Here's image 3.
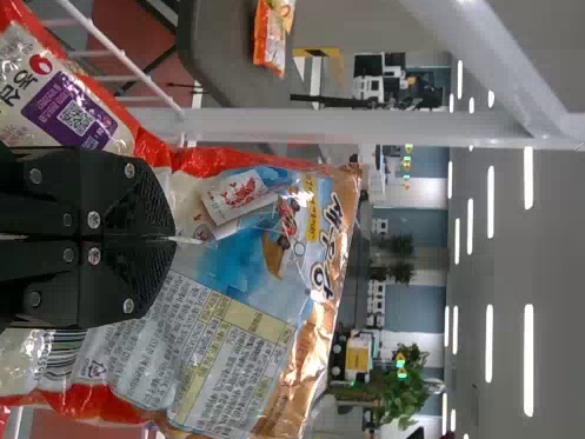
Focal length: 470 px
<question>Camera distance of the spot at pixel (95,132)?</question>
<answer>Close to 0.171 m.</answer>
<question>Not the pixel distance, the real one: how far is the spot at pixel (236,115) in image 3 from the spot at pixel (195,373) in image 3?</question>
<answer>I'd say 0.162 m.</answer>
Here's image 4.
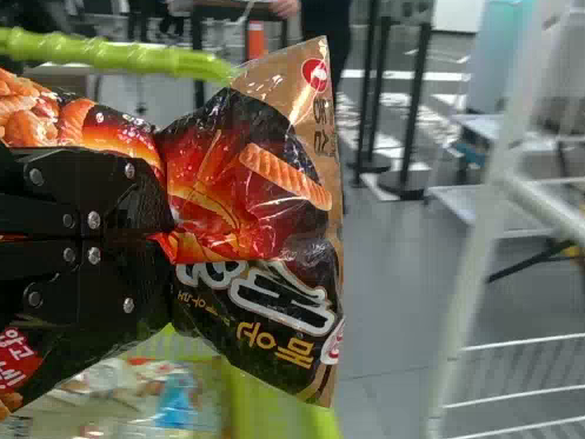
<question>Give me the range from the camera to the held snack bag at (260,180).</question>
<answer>About 0.175 m.</answer>
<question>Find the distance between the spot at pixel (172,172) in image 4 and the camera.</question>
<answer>I'd say 0.186 m.</answer>
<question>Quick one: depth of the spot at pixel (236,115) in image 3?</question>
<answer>0.287 m, roughly.</answer>
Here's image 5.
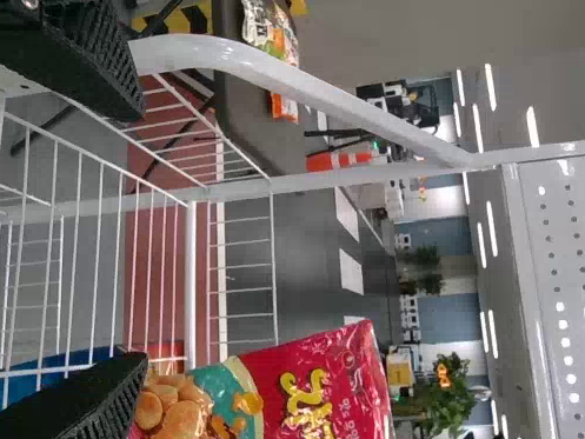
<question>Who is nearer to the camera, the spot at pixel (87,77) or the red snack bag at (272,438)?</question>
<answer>the spot at pixel (87,77)</answer>
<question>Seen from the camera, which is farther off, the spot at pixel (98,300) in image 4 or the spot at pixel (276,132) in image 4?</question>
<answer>The spot at pixel (276,132) in image 4 is further away.</answer>
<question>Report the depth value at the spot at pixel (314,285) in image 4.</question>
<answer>I'd say 0.166 m.</answer>
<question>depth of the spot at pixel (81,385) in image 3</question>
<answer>Depth: 0.174 m.</answer>
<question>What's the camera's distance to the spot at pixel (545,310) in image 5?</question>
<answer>Around 0.394 m.</answer>
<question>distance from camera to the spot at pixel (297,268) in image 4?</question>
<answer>It's roughly 0.167 m from the lens.</answer>
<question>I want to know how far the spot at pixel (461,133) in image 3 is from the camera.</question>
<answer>0.255 m, roughly.</answer>
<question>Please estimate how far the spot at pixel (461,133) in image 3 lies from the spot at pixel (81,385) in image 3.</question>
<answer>Best guess: 0.220 m.</answer>
